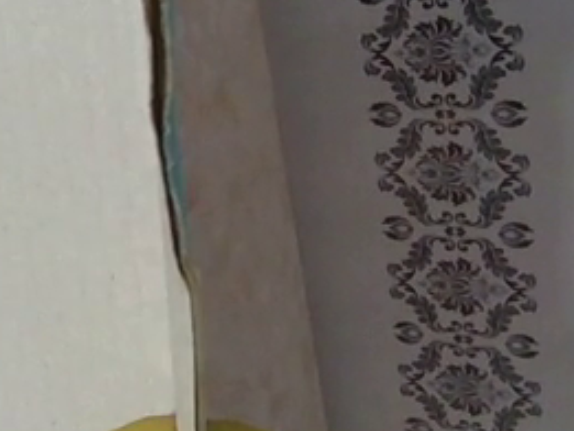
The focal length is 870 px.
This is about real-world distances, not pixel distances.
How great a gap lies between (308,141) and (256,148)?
0.05 m

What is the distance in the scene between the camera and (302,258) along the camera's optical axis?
0.46m

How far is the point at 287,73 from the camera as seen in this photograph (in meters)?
0.42

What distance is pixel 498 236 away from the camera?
1.374 ft

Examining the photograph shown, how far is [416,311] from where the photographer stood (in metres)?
0.46

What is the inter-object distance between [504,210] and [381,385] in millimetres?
128

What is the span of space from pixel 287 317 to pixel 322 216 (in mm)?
56

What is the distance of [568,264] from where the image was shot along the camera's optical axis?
41.2cm

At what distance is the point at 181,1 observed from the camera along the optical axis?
1.065ft

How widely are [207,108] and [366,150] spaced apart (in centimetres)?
10.5

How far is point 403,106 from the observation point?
408 millimetres

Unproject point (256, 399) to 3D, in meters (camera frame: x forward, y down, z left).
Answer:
(0.402, 0.082, 0.015)

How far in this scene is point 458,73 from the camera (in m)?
0.39

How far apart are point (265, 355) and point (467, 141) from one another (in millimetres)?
134

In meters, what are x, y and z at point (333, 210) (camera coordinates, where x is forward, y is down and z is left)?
(0.444, -0.003, -0.022)

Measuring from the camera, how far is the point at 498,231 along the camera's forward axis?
0.42m

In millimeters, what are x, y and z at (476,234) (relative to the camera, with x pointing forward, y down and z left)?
(423, 8, -88)
